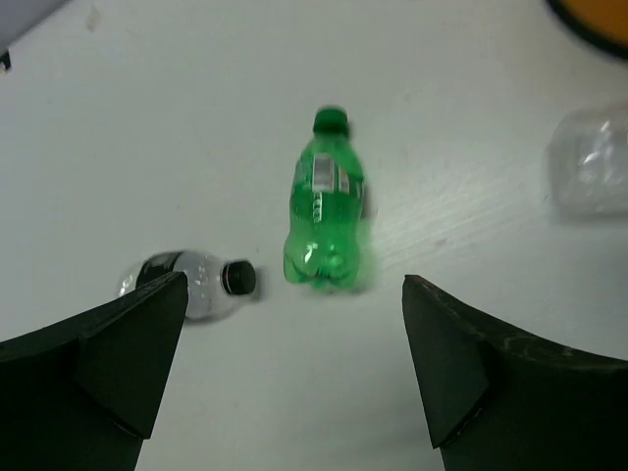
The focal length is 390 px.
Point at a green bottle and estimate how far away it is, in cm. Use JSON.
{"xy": [321, 250], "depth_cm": 29.2}
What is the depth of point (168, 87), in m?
0.443
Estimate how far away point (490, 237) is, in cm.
30.7
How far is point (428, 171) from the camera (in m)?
0.331
